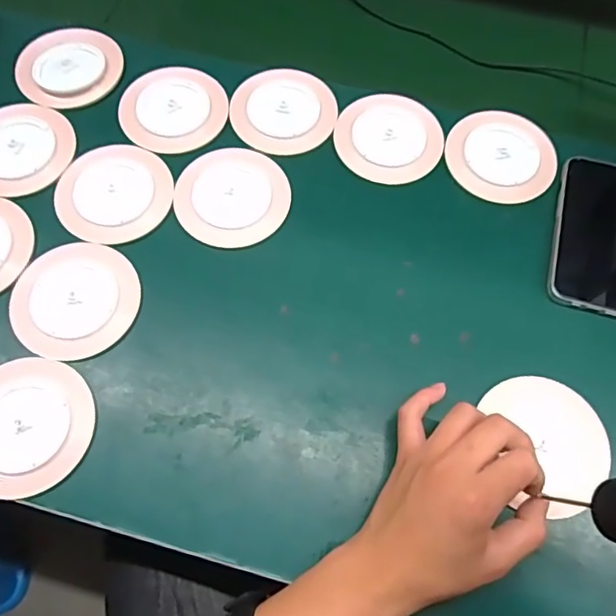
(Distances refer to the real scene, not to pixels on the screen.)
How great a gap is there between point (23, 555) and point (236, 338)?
88.2 cm

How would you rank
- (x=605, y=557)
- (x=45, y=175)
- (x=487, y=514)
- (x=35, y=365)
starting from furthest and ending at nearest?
(x=45, y=175), (x=35, y=365), (x=605, y=557), (x=487, y=514)

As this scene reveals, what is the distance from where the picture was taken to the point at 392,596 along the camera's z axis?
322 mm

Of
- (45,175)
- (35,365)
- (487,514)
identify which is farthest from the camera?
(45,175)

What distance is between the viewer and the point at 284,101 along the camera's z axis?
516mm

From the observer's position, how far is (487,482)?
1.047 ft

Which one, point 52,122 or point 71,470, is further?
point 52,122

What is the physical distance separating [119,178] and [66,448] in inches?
9.20

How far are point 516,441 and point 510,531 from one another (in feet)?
0.181

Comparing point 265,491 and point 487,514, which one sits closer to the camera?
point 487,514

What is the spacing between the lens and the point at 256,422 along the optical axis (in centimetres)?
40.9

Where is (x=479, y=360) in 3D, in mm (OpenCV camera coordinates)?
(137, 42, 431)

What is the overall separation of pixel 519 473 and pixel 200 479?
21.9 cm

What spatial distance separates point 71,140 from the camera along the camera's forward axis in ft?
1.652

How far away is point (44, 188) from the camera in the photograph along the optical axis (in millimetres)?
481

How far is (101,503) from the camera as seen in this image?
386 mm

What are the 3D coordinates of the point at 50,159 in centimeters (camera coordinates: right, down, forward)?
(-23.5, -13.6, 49.1)

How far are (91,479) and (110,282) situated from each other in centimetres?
15.5

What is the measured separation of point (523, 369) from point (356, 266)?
0.158m

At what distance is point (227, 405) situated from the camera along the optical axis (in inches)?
16.30

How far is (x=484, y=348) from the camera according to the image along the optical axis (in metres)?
0.435

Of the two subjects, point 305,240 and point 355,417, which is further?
point 305,240

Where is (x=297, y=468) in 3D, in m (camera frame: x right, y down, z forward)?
(-0.008, 0.118, 0.396)
